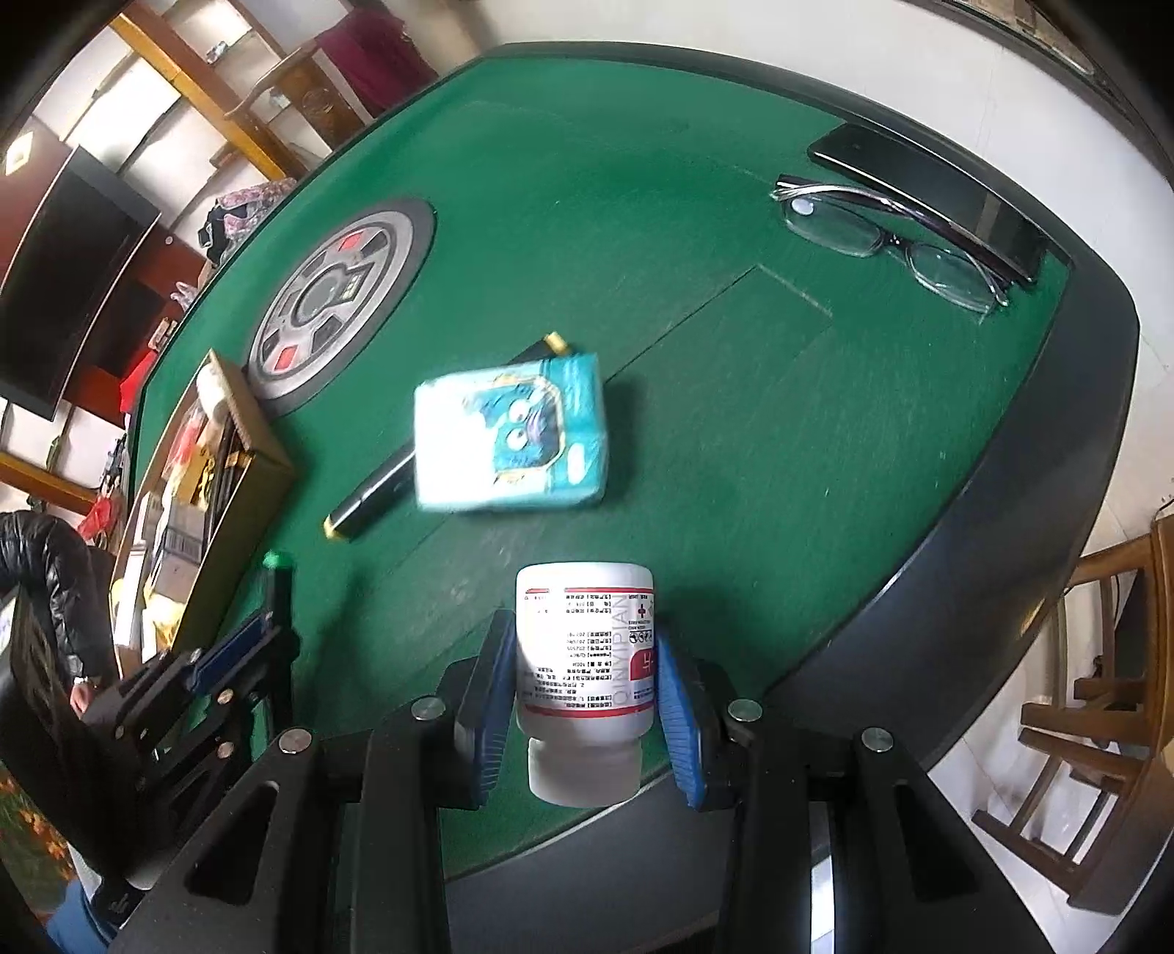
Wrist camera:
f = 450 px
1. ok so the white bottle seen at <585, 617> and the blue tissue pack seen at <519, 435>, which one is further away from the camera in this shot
blue tissue pack
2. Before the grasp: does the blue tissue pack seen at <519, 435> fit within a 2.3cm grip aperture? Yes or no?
No
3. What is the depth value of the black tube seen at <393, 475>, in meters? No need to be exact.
0.20
